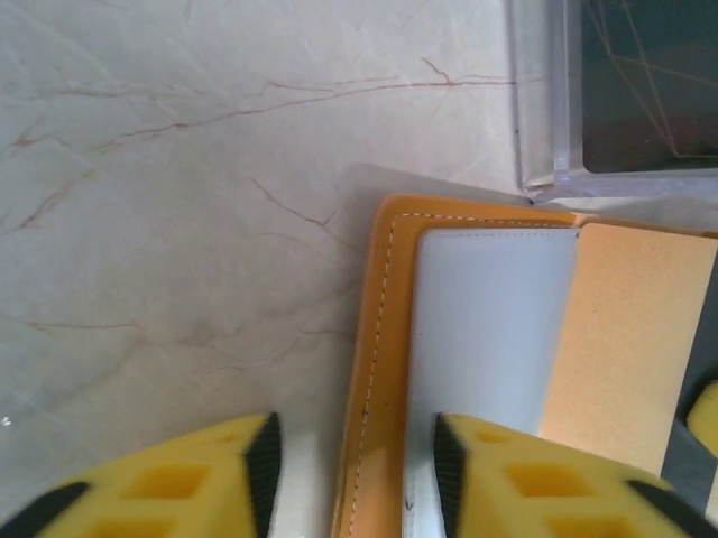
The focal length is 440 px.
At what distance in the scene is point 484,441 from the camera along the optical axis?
0.076m

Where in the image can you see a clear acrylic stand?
[541,112]

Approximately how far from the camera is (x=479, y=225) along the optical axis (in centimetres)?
9.6

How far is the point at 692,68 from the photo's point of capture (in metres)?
0.082

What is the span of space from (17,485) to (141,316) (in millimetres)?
36

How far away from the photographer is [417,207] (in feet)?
0.295

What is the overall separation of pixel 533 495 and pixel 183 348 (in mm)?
65

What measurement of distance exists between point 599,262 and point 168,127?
0.341ft

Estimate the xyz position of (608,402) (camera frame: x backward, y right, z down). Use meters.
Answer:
(-0.123, 0.072, 0.037)

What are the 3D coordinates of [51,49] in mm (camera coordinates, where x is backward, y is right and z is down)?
(-64, -44, -33)

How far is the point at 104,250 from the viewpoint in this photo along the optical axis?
0.073 metres

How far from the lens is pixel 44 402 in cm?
7.4

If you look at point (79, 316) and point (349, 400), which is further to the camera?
point (349, 400)

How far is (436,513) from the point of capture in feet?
0.342

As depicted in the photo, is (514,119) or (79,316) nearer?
(79,316)

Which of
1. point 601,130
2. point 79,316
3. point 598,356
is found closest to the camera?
point 79,316

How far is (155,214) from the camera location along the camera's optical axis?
75 mm

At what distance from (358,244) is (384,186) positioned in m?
0.013
